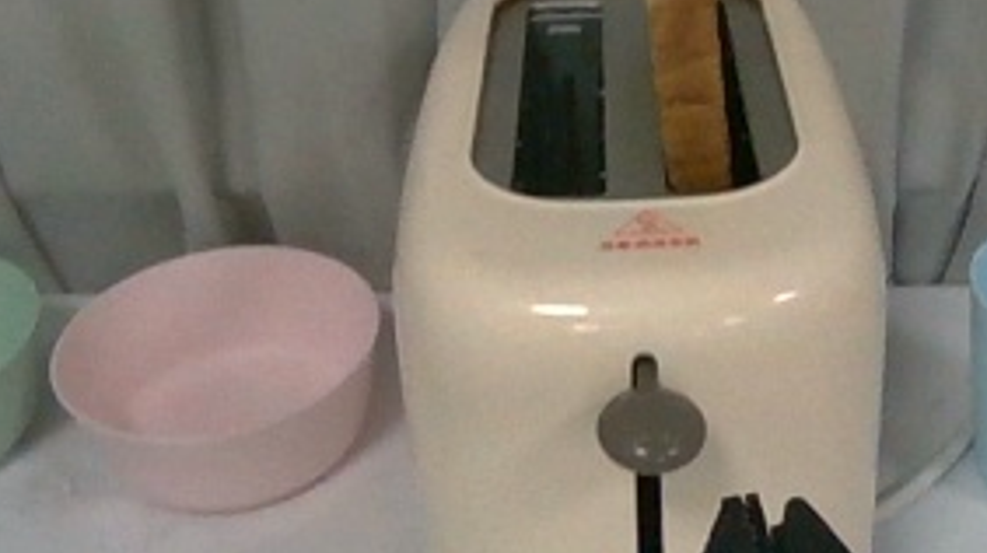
A grasp on the pink bowl requires a jaw opening of about 111 millimeters.
The estimated distance from the pink bowl @ (218, 369) to the toaster @ (631, 355) is 277 millimeters.
The scene depth at the pink bowl is 548 millimeters.
